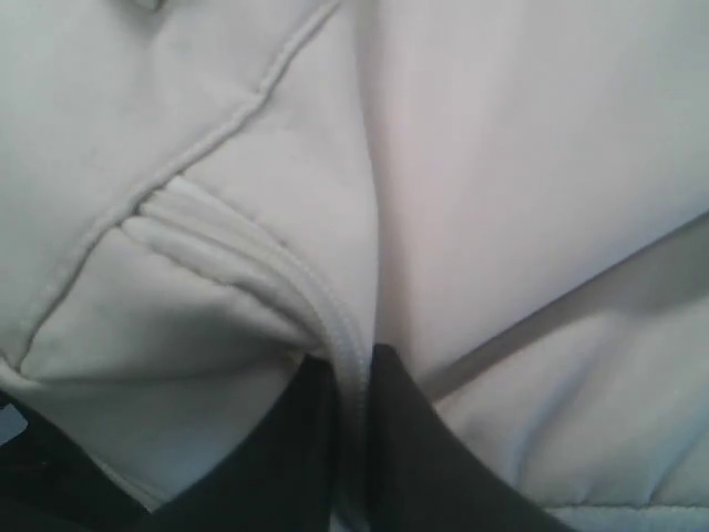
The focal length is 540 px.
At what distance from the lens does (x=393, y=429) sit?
0.081m

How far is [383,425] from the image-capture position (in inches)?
3.28

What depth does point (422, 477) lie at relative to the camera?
0.070 meters

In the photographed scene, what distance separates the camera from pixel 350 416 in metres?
0.096

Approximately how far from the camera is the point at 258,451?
0.077 meters

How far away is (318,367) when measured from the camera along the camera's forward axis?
0.104 metres

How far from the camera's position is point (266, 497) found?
0.064 m

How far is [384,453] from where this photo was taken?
3.10 inches

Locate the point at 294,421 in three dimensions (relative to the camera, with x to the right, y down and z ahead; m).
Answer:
(-0.009, 0.027, 0.084)

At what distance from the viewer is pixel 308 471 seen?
0.238ft
